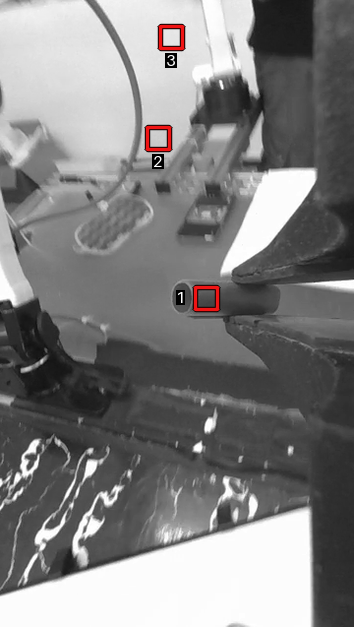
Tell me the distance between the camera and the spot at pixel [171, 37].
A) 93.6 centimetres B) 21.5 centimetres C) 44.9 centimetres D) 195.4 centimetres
D) 195.4 centimetres

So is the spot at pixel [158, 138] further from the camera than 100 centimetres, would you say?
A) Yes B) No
A) Yes

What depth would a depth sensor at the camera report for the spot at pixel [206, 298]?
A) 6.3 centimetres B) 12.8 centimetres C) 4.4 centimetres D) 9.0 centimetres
B) 12.8 centimetres

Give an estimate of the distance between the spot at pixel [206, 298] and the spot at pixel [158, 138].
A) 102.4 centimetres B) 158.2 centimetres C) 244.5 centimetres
C) 244.5 centimetres

